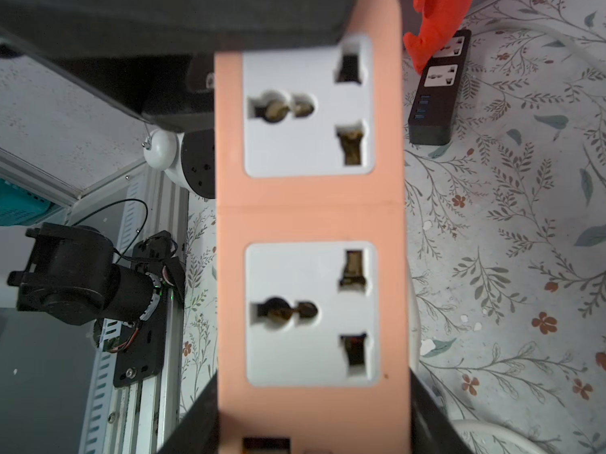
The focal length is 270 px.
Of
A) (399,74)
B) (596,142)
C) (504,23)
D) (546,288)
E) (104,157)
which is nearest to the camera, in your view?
(399,74)

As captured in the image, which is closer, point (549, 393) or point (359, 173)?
point (359, 173)

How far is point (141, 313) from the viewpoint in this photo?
37.6 centimetres

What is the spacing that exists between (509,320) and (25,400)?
640 millimetres

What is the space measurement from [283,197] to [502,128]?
14.07 inches

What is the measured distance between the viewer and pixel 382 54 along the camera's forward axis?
0.196 feet

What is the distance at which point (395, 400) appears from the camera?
0.064 metres

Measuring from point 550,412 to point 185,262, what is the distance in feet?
1.429

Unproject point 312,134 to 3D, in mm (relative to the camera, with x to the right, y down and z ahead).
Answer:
(2, -20, 62)

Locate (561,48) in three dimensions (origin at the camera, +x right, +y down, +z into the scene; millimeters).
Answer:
(323, -207, 319)

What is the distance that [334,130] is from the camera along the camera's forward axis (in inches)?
2.43

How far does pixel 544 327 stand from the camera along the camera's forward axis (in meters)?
0.221

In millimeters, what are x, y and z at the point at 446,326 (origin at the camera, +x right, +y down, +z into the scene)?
(135, 87, 249)

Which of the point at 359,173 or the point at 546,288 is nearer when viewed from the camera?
the point at 359,173

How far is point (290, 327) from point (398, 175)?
0.041 meters

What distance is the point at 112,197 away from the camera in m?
0.571

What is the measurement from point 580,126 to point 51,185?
869 millimetres

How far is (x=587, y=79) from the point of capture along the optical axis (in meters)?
0.291

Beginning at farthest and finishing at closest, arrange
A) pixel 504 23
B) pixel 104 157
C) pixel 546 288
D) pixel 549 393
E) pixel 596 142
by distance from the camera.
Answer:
pixel 104 157, pixel 504 23, pixel 596 142, pixel 546 288, pixel 549 393

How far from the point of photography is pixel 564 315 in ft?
0.716

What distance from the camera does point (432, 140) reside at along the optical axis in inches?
12.81

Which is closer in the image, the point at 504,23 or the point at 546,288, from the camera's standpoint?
the point at 546,288

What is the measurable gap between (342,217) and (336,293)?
1.6 centimetres
